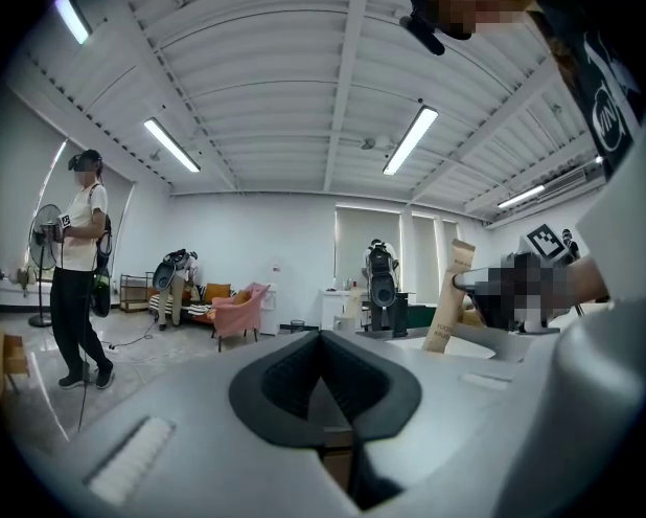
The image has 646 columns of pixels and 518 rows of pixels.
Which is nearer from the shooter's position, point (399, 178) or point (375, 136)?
point (375, 136)

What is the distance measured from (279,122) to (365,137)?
3.755 ft

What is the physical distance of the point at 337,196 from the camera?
336.5 cm

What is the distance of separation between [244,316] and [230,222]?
86.66 inches

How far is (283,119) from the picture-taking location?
1.622 metres

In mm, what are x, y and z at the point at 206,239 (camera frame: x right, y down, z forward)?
(-2507, -421, 2933)

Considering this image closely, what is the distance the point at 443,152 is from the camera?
6.149ft

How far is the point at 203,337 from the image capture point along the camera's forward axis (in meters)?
1.887

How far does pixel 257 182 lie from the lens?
299.7cm

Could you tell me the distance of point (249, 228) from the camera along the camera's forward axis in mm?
3056

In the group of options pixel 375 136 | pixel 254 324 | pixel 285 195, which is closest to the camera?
pixel 375 136

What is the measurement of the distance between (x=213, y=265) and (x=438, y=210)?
5584mm

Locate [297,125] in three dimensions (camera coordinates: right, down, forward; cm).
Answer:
(-34.2, -179.2, 171.4)

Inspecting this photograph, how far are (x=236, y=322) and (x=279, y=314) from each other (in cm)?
123.0

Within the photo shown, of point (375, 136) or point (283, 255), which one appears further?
point (283, 255)

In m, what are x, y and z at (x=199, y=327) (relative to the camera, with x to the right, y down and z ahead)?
(-2.163, 1.201, 2.225)

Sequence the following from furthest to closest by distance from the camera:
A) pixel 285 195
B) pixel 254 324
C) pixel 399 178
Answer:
pixel 285 195 > pixel 399 178 > pixel 254 324

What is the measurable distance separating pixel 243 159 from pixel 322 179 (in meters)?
1.562

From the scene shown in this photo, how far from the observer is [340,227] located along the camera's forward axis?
3304 millimetres

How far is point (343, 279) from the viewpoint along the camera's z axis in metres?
3.137

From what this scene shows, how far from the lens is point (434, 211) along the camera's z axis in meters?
3.572

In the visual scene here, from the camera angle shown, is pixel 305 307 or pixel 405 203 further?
pixel 405 203

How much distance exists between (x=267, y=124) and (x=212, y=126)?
2.662ft
